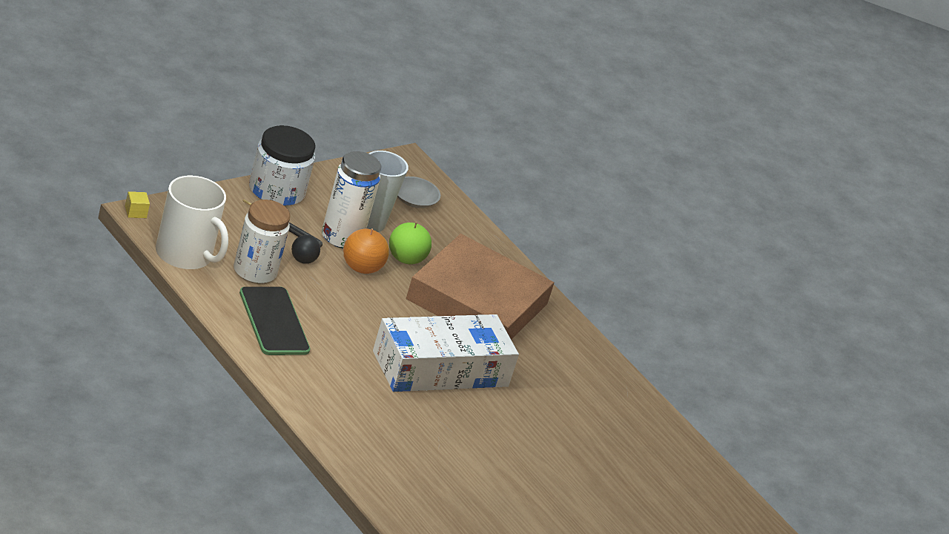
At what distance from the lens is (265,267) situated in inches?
158.41

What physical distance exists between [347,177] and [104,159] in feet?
4.682

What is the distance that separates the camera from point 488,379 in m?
3.972

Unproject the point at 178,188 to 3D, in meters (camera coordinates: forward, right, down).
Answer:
(4.032, -0.430, -0.115)

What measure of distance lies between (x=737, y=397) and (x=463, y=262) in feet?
4.251

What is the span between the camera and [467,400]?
3947mm

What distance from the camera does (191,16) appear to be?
5.915 metres

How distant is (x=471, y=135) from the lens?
581.1 cm

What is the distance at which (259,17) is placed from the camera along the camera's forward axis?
5980 millimetres

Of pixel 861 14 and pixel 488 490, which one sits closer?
pixel 488 490

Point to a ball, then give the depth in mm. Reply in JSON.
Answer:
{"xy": [305, 249], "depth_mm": 4085}

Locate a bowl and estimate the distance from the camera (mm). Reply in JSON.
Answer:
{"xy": [418, 193], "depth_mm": 4329}

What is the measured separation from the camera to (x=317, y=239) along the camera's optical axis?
13.616ft

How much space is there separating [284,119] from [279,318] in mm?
1753

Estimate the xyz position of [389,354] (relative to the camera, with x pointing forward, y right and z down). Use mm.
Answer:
(3928, -120, 124)

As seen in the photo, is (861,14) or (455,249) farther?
(861,14)

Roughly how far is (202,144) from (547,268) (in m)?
0.731

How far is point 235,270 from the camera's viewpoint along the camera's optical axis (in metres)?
4.047
